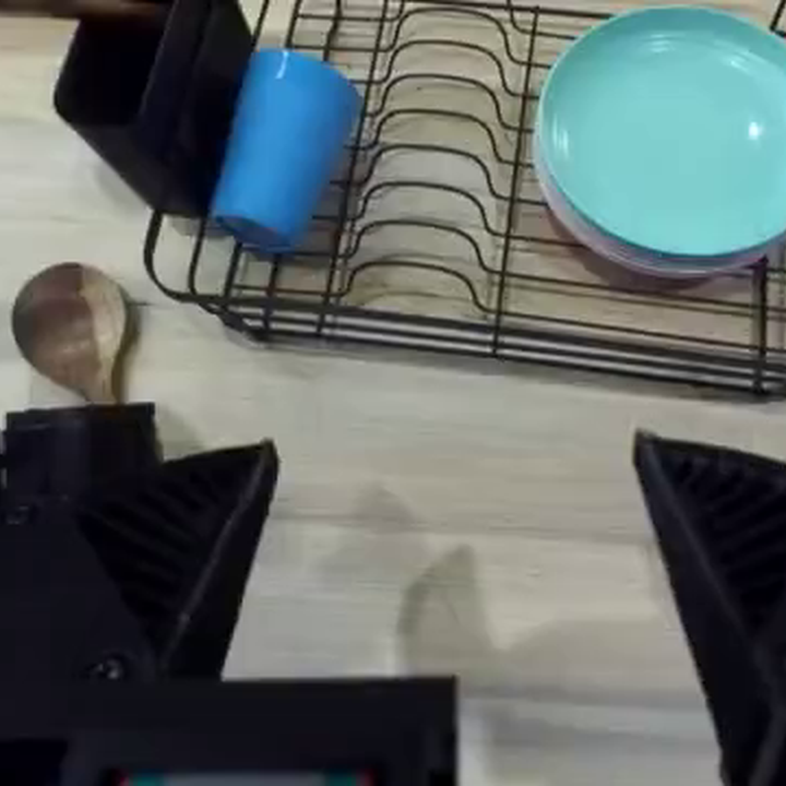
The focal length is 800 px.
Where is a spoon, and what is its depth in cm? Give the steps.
Location: (73, 335)
Edges: (58, 384), (85, 267)
Apparent size = √((85 − 58)² + (384 − 267)²) = 120 px
Actual size ≈ 7.7 cm
Distance from the camera = focal length × actual size ÷ apparent size = 800 × 7.7 ÷ 120 = 51.3 cm
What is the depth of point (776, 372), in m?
0.49
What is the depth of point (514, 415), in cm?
48.9
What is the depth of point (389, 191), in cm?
54.0
